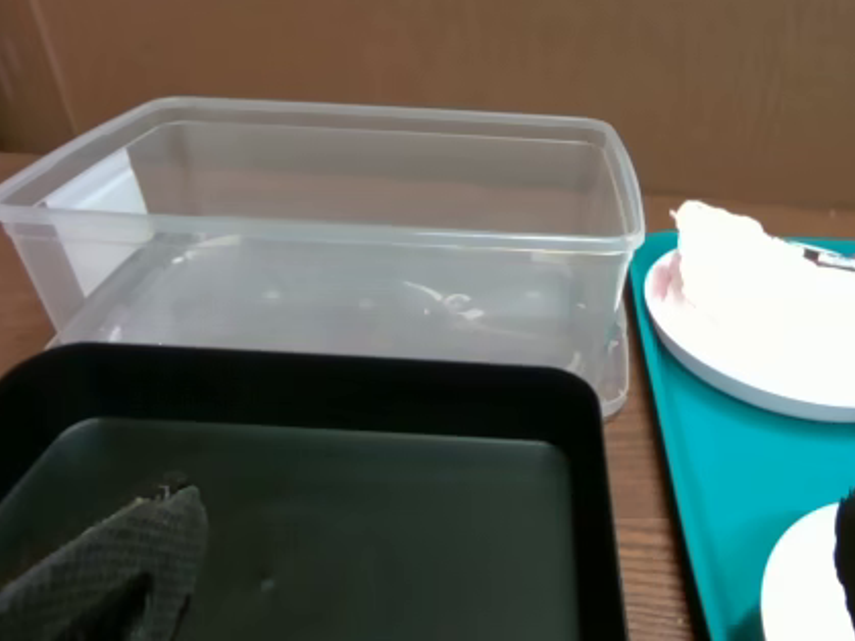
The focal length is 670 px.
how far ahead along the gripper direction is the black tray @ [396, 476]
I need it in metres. 0.165
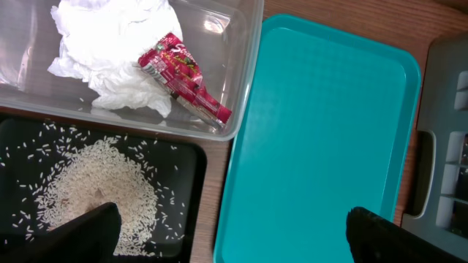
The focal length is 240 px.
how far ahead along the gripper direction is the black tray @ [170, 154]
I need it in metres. 0.218
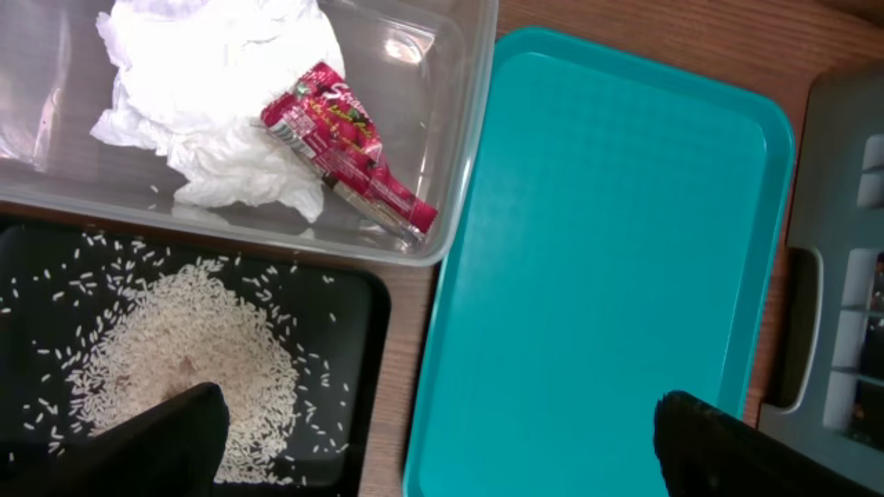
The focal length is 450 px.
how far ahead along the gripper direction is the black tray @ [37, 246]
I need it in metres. 0.196
